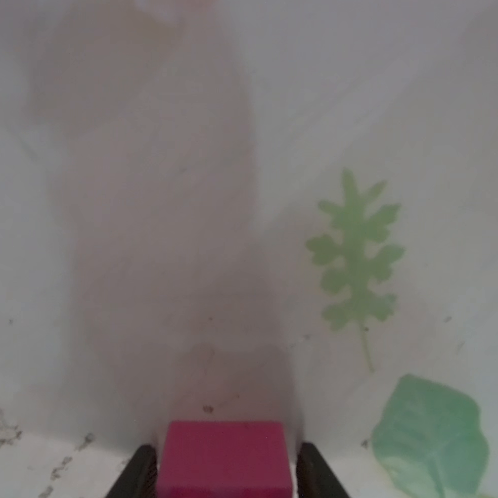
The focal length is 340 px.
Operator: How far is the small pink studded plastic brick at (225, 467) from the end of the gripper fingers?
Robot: approx. 1.3cm
